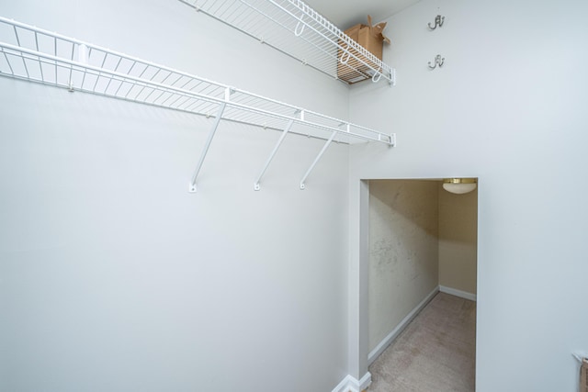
In the real world, how wide is the metal shelf bracket @ (207, 146)? (in cm)
Answer:
~2.3 centimetres
Give me the depth of the metal shelf bracket @ (207, 146). (in cm)
Answer:
~115.4 centimetres
